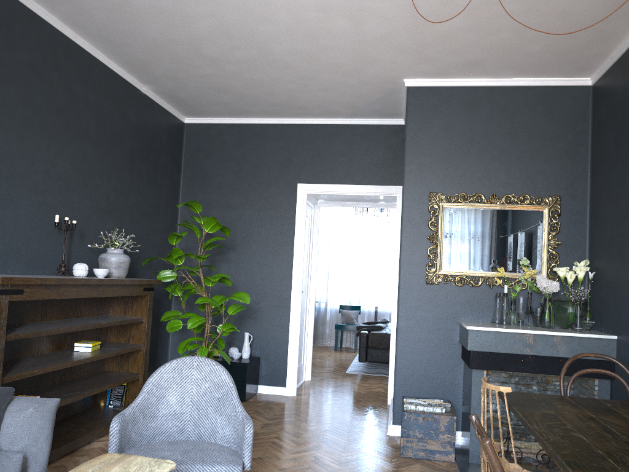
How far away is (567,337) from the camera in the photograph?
3789mm

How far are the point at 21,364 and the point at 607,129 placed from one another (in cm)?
440

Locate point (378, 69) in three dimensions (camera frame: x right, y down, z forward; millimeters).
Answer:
(525, -1444, 4499)

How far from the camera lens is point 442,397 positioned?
4.47 meters

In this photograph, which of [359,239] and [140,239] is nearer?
[140,239]

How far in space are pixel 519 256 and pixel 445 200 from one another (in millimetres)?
750

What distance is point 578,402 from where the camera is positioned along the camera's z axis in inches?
103

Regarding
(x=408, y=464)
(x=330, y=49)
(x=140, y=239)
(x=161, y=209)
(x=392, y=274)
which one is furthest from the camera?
(x=392, y=274)

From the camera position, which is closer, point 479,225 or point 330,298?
point 479,225

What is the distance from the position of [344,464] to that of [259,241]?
2.86 meters

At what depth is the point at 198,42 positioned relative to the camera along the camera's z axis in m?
4.15

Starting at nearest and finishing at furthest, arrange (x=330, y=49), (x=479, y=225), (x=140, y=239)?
(x=330, y=49) → (x=479, y=225) → (x=140, y=239)

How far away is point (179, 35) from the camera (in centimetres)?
405

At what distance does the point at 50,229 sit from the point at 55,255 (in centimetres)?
20

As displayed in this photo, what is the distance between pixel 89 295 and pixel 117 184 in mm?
1425

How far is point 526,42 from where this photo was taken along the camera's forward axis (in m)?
3.86

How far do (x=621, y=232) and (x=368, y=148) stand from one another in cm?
280

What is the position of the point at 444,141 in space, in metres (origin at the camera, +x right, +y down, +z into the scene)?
(1.10, -0.87, 4.62)

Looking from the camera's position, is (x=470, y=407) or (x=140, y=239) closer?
(x=470, y=407)

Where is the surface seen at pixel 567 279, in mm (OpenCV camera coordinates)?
(1936, 264, 4162)

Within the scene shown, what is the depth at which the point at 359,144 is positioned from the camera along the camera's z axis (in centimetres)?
589

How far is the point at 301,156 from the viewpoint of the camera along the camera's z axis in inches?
236

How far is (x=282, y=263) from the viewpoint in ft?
19.5
